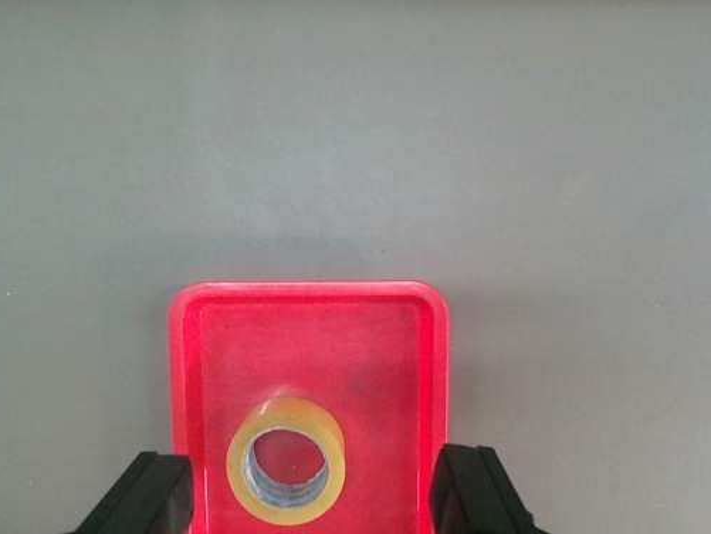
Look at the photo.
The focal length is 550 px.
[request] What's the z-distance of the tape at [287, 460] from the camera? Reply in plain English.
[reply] I'd say 55.4cm.
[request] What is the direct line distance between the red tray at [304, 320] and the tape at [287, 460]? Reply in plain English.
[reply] Around 14.7cm, point to point.
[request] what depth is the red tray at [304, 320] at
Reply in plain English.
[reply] The red tray at [304, 320] sits about 54.5cm away.
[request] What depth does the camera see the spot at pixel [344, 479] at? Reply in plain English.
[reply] That's 51.1cm.
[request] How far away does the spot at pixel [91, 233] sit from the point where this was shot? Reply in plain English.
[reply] Roughly 53.9cm.
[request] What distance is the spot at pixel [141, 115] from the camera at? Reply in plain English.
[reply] 53.3cm or so.
